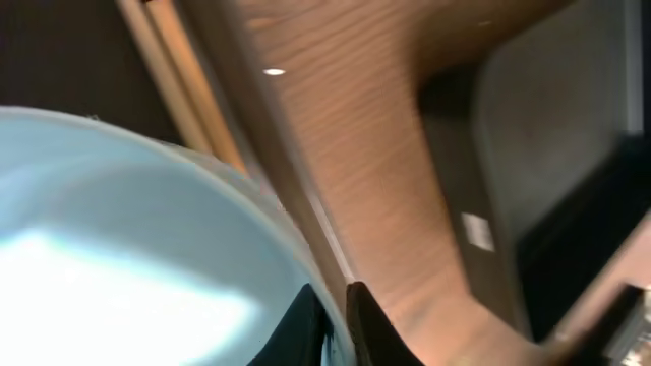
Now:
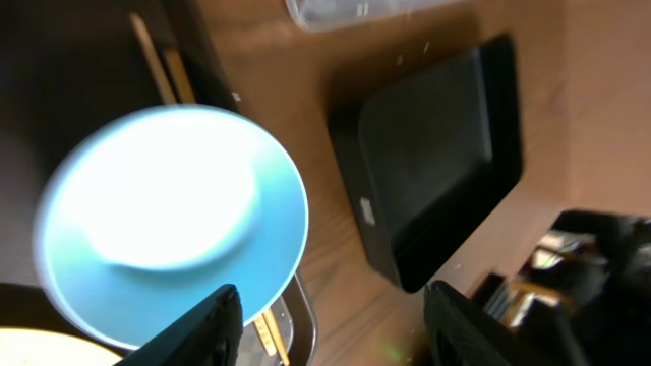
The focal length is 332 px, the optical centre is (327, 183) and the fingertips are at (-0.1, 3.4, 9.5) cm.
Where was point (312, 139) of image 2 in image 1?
[392, 127]
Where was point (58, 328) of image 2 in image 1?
out of view
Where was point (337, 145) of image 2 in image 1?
[430, 133]
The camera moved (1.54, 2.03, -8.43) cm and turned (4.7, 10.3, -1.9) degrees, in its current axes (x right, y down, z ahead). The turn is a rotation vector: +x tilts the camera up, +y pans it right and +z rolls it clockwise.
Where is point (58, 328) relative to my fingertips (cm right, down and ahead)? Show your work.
Match in image 1: out of view, so can't triangulate
Depth: about 16.8 cm
Right of the camera: about -13.8 cm
Down from the camera: about 7.5 cm
From the fingertips = (right, down, depth) - fingertips = (-13.8, 7.5, 16.8) - (-0.1, 3.4, 9.5) = (-13.7, 4.1, 7.3) cm
Would the fingertips close on that exact spot? no
